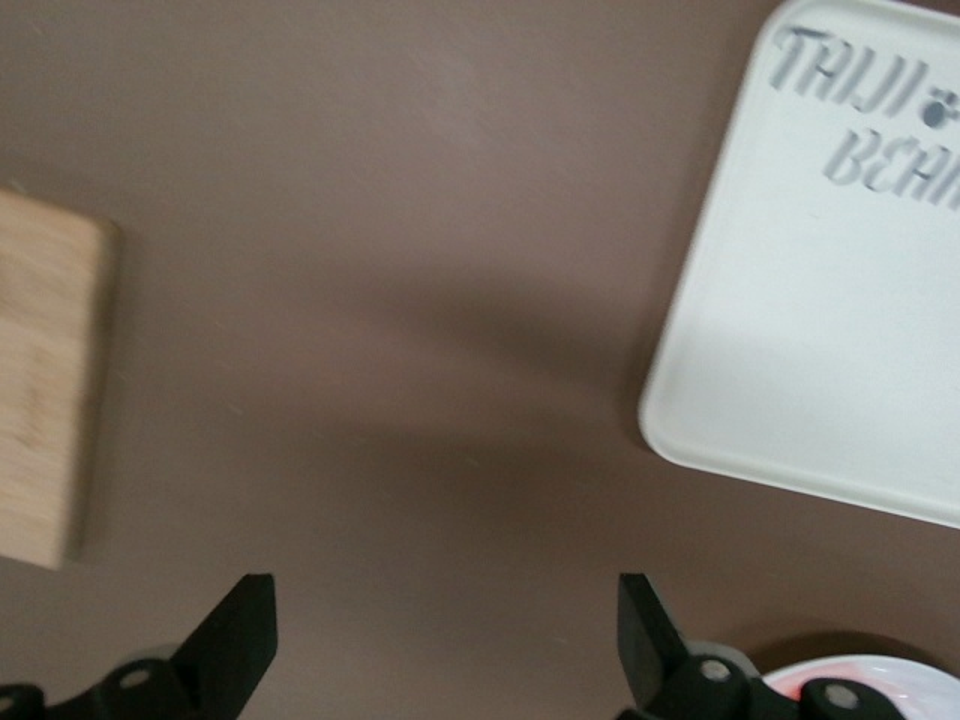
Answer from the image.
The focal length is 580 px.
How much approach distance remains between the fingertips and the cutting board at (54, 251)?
0.178 meters.
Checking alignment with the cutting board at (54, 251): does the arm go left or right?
From what I can see, left.
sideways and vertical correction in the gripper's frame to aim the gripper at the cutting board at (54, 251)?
Go 0.238 meters to the left and 0.113 meters up.
